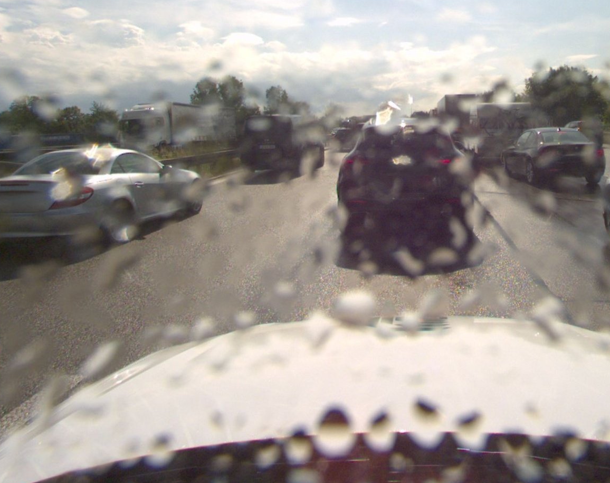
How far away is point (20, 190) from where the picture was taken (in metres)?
6.67

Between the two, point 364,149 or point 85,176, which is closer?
point 364,149

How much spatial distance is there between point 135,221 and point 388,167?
3755 mm

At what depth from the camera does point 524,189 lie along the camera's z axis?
11.2 m

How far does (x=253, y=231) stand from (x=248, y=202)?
10.9 feet

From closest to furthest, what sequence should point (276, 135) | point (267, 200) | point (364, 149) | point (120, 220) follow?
point (364, 149) → point (120, 220) → point (267, 200) → point (276, 135)

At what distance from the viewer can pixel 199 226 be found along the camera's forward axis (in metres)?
8.67

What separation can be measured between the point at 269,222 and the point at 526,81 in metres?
66.4

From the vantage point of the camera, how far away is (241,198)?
464 inches

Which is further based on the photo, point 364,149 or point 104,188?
point 104,188

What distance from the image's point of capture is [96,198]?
276 inches

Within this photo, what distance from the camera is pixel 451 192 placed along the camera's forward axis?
6156mm

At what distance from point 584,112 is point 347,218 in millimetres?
54650

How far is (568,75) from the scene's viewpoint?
5657 centimetres

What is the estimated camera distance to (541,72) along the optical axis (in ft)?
203

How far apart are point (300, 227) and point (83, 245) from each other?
2.85 metres

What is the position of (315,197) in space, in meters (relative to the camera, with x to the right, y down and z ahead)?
(0.26, -0.95, 11.44)

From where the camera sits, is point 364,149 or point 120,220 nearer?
point 364,149

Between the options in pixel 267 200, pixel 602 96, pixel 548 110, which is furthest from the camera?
pixel 548 110

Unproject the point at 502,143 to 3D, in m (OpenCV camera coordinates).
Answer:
(7.53, -3.54, 18.39)

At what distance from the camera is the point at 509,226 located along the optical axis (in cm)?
744

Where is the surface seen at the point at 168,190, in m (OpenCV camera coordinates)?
(-2.13, -0.86, 8.77)

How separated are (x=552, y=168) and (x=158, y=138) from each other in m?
32.3
